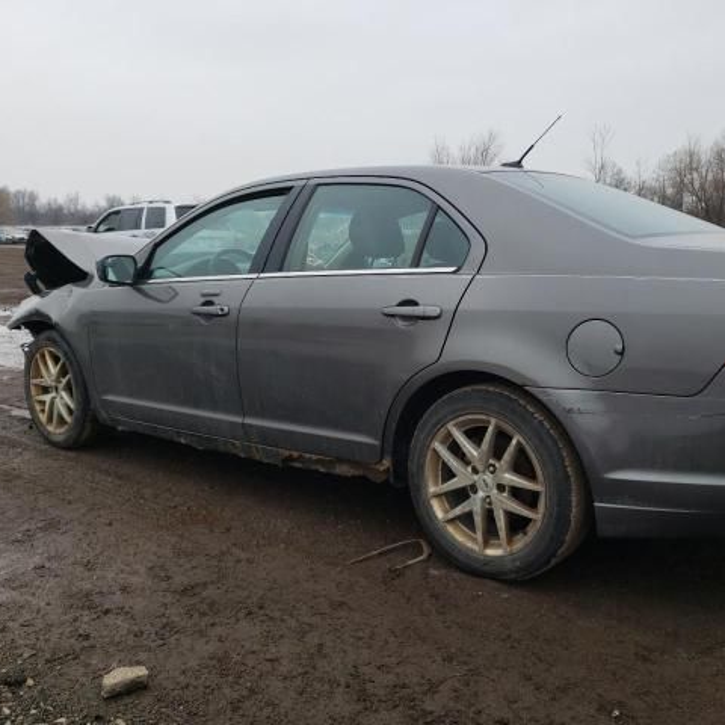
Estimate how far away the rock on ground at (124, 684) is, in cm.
230.7
